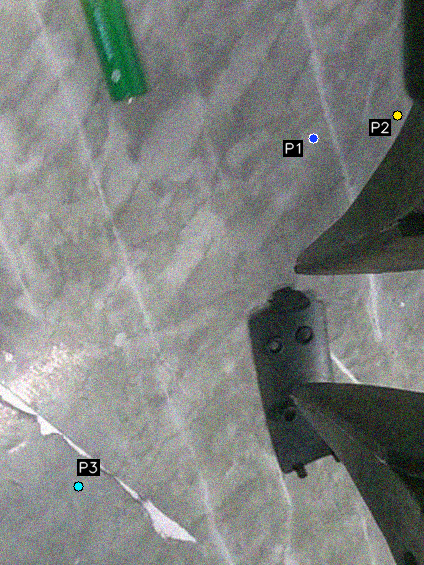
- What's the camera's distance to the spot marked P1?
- It's roughly 182 millimetres from the lens.
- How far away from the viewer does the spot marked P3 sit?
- It's 174 millimetres away.
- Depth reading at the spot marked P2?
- 191 millimetres from the camera.
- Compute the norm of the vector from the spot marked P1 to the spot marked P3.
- The distance is about 131 millimetres.
